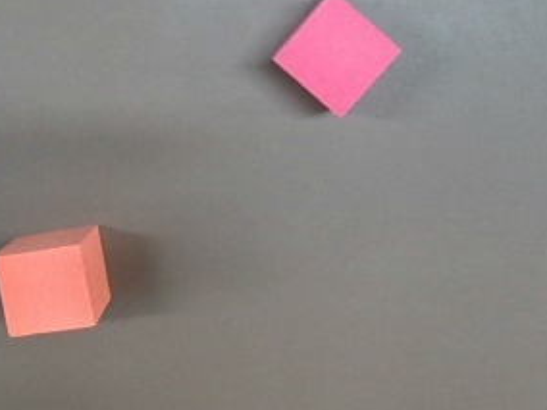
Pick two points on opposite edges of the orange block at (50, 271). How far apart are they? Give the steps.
Physical size ≈ 7.1 cm
Edge pixels: (44, 233), (60, 329)
Apparent size = sqrt((60 - 44)^2 + (329 - 233)^2) = 97 px
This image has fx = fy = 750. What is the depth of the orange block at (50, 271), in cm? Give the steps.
Depth = focal length * physical size / apparent size = 750 * 7.1 / 97 = 54.9 cm
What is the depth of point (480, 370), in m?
0.584
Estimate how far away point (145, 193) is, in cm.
55.7
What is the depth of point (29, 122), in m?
0.547
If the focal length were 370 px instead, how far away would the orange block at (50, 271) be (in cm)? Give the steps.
Depth = focal length * physical size / apparent size = 370 * 7.1 / 97 = 27.1 cm
